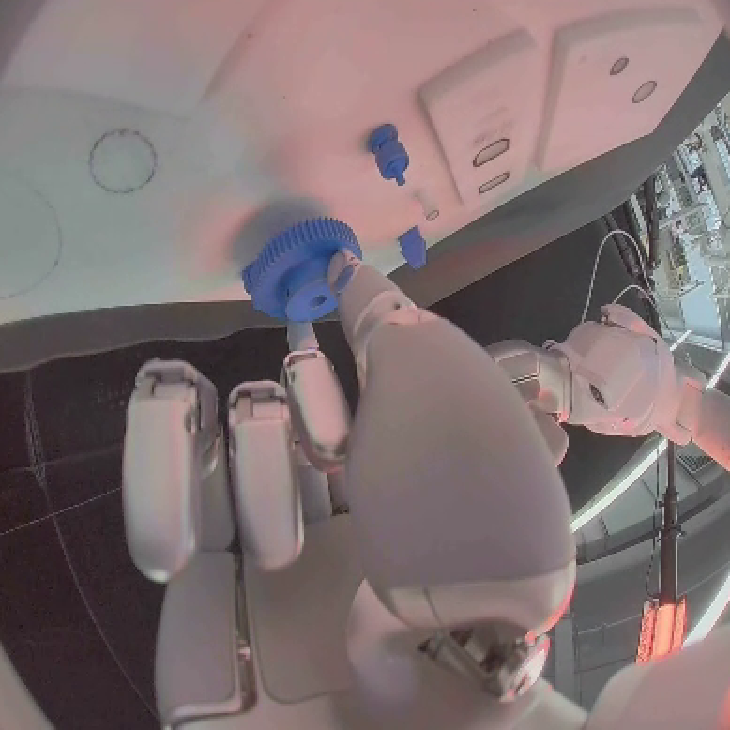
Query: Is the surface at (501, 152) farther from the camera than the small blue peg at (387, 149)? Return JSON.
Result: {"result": true}
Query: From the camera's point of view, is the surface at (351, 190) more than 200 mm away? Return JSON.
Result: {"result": false}
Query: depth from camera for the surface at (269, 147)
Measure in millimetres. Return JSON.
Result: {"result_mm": 81}
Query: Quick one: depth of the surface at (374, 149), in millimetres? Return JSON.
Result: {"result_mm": 99}
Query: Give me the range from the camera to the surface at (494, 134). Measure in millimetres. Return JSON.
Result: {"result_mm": 103}
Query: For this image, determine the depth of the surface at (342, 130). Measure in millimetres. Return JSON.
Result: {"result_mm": 88}
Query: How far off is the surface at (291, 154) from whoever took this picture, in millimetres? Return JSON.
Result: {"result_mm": 90}
